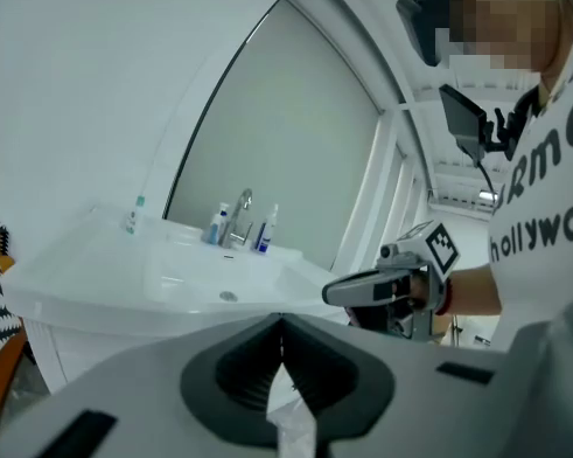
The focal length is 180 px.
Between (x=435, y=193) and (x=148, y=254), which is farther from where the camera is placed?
(x=435, y=193)

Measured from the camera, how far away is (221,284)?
63.0 centimetres

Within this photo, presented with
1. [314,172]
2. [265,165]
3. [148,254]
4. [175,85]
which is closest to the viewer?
[148,254]

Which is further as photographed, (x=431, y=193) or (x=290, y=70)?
(x=431, y=193)

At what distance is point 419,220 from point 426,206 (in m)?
0.593

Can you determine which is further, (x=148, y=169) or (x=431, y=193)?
(x=431, y=193)

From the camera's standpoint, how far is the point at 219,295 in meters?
0.570

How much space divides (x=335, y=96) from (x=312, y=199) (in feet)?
2.792

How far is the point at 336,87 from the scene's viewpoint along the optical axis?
114.9cm

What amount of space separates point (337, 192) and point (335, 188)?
1.82 inches

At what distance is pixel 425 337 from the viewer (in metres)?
0.181

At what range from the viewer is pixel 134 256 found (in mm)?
313

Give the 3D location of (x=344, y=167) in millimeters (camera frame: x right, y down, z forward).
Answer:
(499, -525, 1424)

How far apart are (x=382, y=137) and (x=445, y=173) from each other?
5.749 ft

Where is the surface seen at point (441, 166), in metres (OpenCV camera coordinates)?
(2.600, -1.045, 2.308)

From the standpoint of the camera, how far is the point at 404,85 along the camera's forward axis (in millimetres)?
1250

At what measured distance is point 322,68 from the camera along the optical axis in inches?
40.35

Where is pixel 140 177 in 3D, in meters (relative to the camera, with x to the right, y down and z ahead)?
(-0.498, -0.178, 0.488)

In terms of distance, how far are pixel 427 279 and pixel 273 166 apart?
3.165 ft

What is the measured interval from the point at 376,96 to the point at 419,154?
1317 millimetres

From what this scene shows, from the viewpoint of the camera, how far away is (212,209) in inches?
33.60

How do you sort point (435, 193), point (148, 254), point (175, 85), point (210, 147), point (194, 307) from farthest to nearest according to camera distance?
point (435, 193) > point (210, 147) > point (175, 85) > point (148, 254) > point (194, 307)

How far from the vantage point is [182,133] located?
539 millimetres
